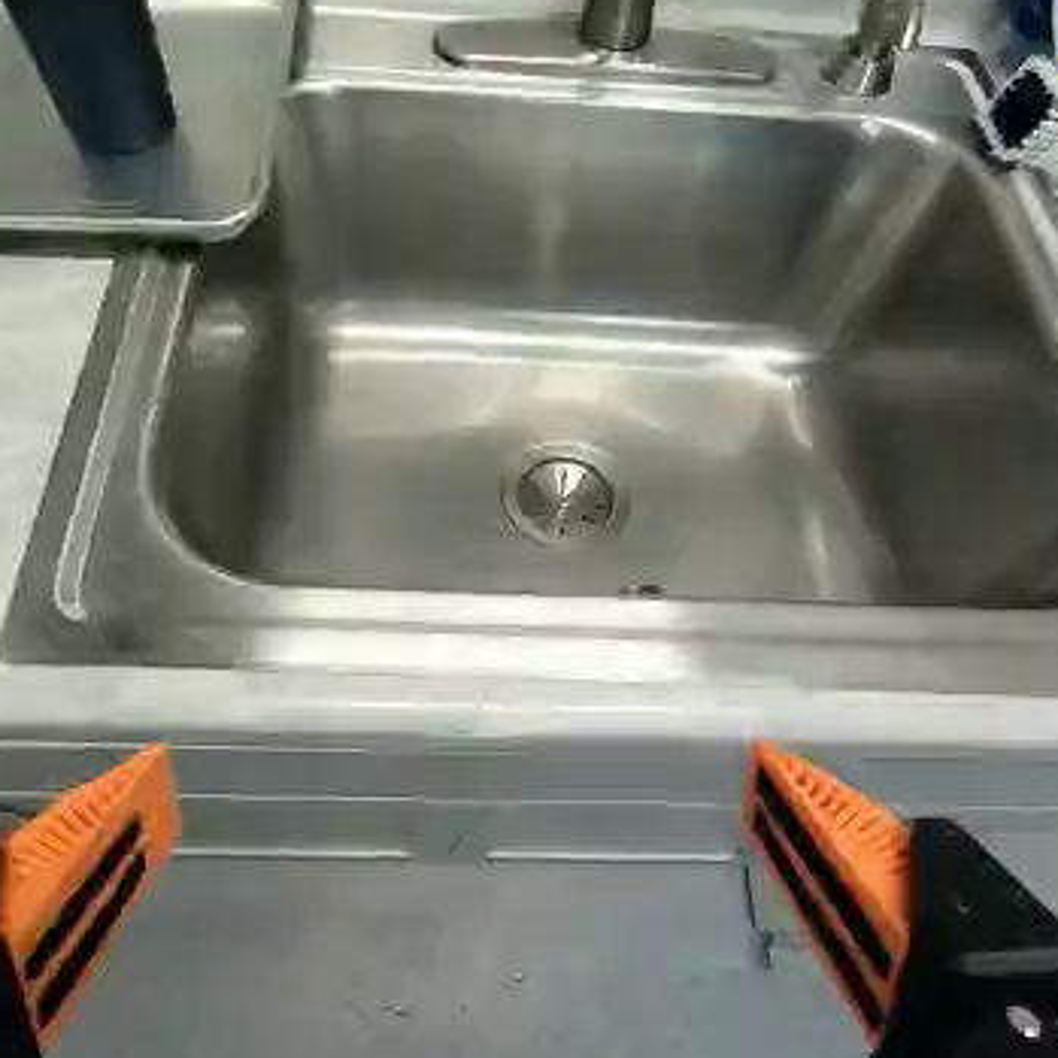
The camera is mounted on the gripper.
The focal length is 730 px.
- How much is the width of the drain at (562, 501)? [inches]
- About 4.2 in.
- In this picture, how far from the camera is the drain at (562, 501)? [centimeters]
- About 63.0 cm.
